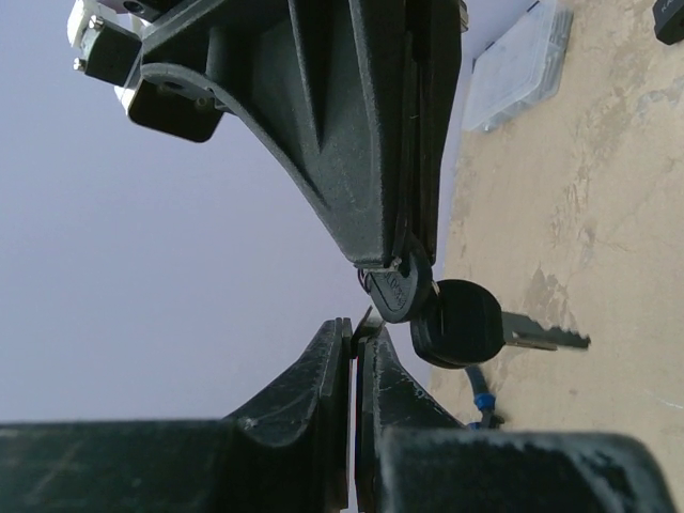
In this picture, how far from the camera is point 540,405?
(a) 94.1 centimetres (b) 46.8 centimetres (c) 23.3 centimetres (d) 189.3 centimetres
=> b
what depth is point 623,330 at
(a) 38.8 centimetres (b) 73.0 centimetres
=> a
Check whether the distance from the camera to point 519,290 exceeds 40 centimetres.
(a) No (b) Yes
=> b
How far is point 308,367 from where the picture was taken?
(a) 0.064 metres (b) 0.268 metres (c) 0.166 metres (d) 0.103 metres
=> d
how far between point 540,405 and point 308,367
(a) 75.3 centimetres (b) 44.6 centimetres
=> b
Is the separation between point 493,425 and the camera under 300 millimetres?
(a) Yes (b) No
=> b
